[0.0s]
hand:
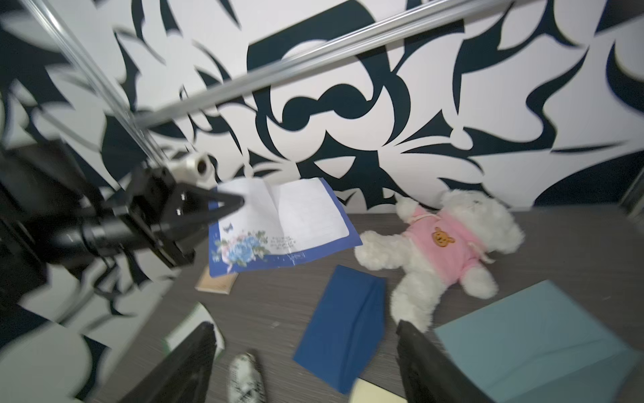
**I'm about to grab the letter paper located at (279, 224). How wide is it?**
0.161m.

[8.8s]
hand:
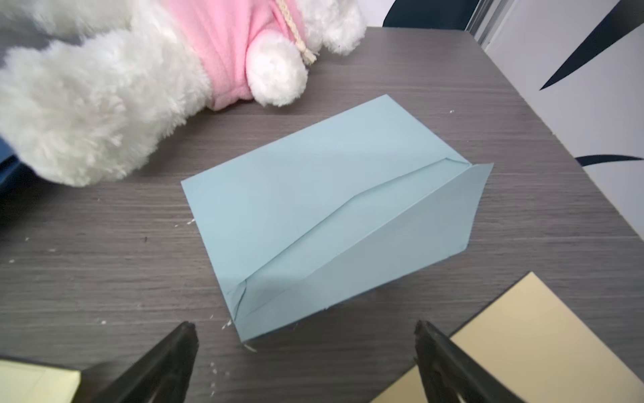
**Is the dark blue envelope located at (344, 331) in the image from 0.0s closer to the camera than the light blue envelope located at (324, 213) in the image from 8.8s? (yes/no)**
No.

